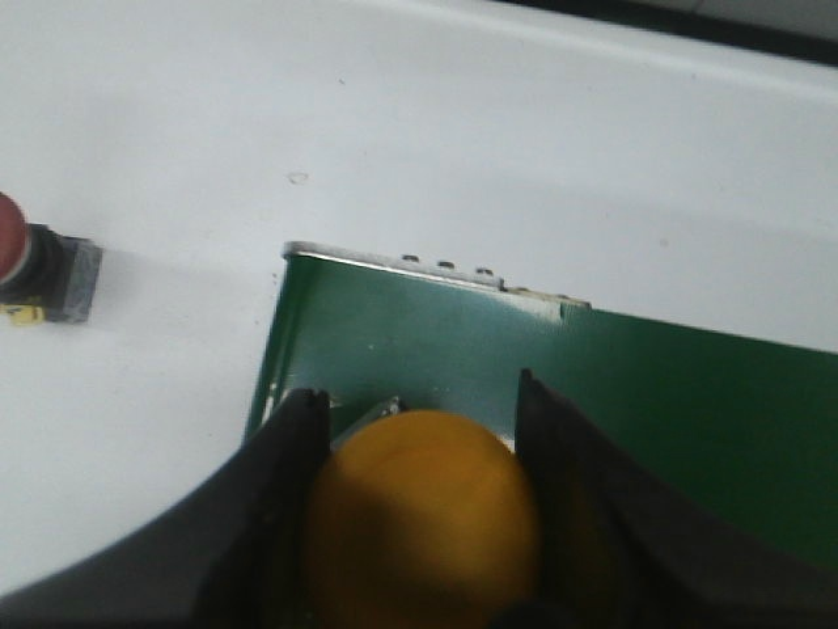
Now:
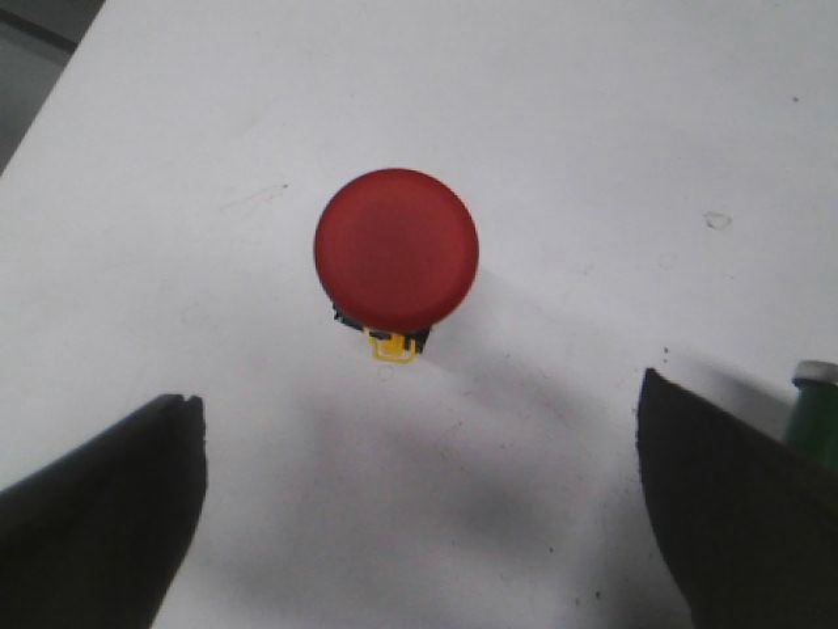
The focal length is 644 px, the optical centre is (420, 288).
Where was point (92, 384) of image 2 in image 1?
out of view
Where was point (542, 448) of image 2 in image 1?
[193, 368]
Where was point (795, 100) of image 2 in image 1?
[342, 82]
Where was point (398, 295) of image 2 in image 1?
out of view
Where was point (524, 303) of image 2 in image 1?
[163, 268]
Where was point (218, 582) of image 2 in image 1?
out of view
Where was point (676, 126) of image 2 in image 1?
[258, 118]
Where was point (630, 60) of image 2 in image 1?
[216, 78]
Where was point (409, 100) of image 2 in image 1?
[48, 139]
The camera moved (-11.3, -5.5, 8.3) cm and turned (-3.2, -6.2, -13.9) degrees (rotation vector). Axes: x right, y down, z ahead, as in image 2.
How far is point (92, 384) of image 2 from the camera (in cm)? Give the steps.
Same point in image 1: out of view, so can't triangulate
Depth: about 21.5 cm
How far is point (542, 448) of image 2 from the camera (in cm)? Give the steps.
Same point in image 1: (193, 368)
Lens distortion: small
Corrected for the turn = (193, 368) rotated by (3.2, 6.2, 13.9) degrees = (261, 283)
Shift in x = 261 - 542 = -281 px
Pixels from centre = 261 - 420 = -159 px
Depth = (focal length * move right - pixels from centre * move ahead) / shift = (644 * (-11.3) - (-159) * 8.3) / (-281) = (-7277.2 - (-1319.7)) / (-281) = -5957.5 / (-281) = 21.2 cm
